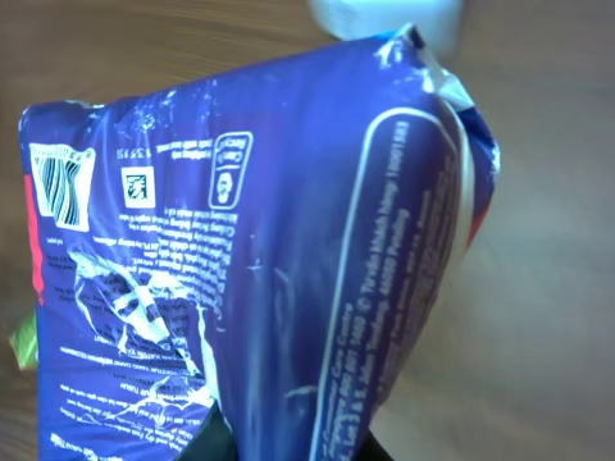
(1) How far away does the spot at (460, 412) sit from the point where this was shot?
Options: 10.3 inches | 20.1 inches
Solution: 10.3 inches
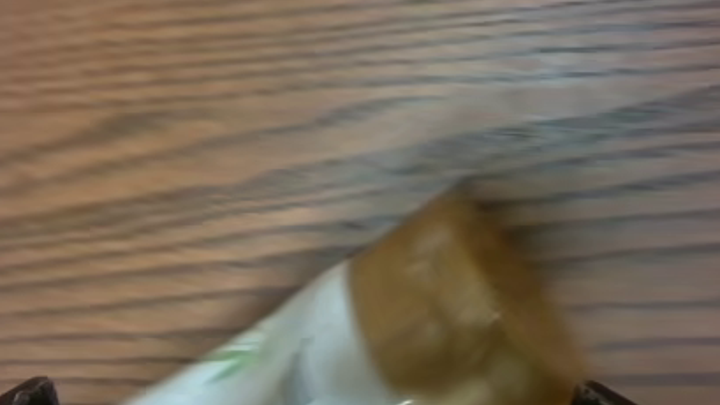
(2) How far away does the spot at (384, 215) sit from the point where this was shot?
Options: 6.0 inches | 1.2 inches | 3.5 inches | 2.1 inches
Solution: 6.0 inches
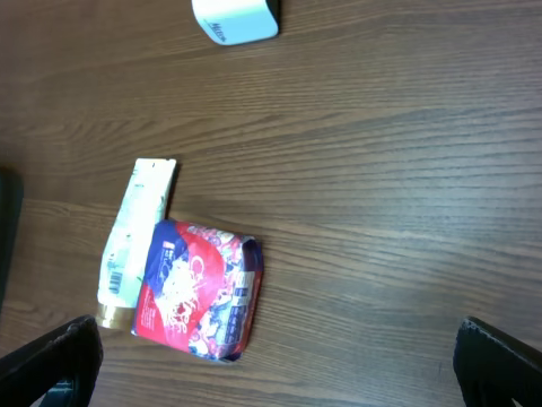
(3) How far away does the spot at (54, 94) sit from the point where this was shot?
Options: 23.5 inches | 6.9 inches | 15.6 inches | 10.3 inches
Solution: 23.5 inches
